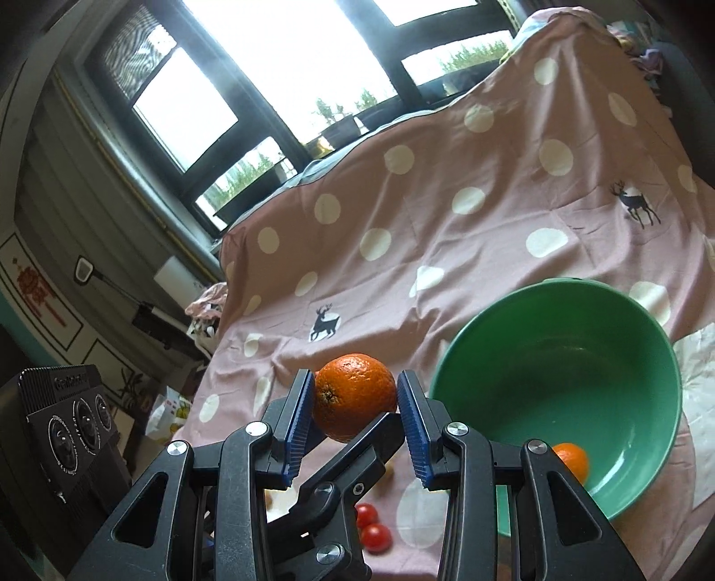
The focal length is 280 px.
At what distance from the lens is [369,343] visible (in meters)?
0.36

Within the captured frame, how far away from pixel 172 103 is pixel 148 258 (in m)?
0.85

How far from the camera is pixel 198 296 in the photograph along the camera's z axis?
115.1cm

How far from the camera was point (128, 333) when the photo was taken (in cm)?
158.7

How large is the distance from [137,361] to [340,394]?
249.4 cm

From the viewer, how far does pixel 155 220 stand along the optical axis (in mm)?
1012

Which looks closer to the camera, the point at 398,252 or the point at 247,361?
the point at 398,252

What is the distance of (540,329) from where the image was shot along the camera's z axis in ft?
0.72

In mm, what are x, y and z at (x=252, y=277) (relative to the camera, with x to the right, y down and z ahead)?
(-291, -81, 726)

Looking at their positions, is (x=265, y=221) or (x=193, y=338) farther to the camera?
(x=193, y=338)

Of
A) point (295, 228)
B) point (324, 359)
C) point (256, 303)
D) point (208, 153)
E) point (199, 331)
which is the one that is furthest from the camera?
point (208, 153)

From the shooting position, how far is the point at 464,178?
1.493 ft

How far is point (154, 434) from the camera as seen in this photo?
823 mm

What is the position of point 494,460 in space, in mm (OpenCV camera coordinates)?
(42, 47, 67)

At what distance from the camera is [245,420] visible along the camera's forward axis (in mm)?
412

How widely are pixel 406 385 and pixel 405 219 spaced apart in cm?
44.8

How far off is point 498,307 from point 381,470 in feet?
0.61

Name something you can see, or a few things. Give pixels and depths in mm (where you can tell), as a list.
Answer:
- small orange (570, 461)
- bowl (559, 358): 209 mm
